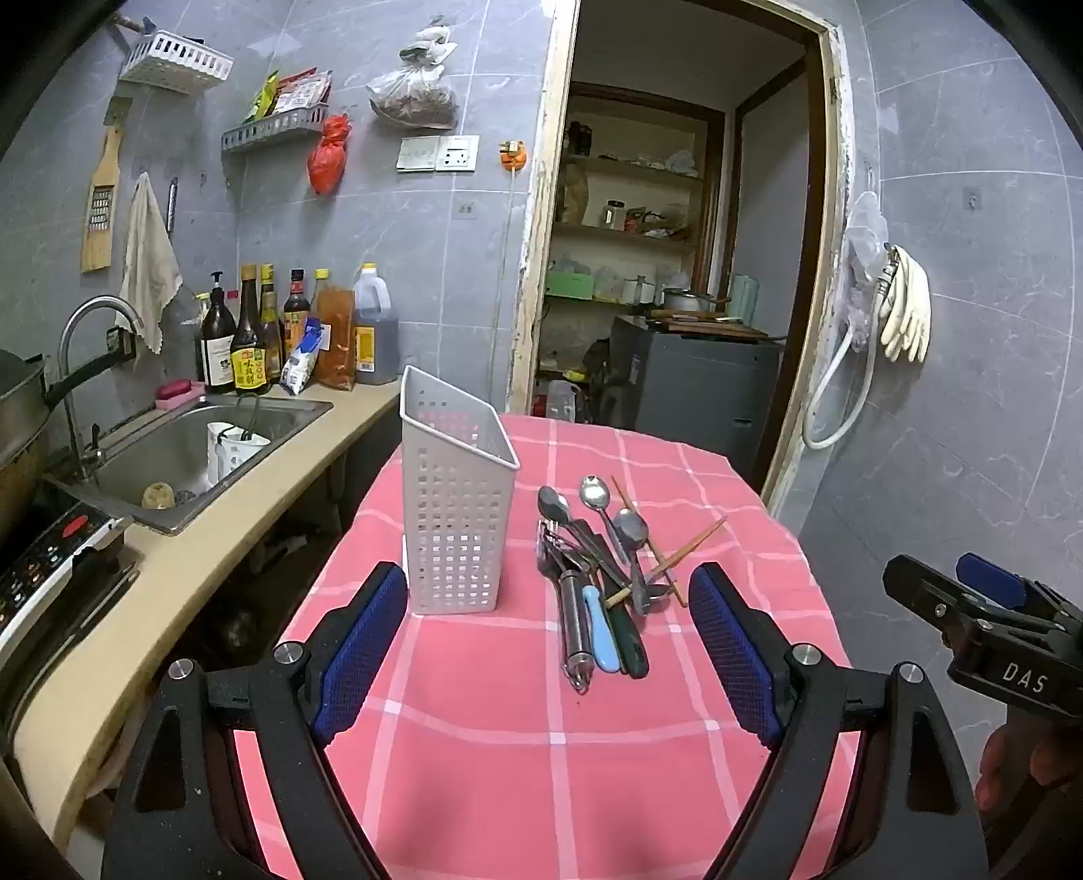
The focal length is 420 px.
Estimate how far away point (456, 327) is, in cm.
83.0
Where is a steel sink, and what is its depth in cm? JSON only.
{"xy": [197, 446], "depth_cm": 60.0}
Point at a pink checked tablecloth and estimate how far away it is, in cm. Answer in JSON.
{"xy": [514, 730], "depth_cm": 21.7}
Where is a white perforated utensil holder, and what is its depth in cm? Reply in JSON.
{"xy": [457, 514], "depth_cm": 26.1}
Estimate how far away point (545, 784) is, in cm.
18.4
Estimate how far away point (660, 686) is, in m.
0.260
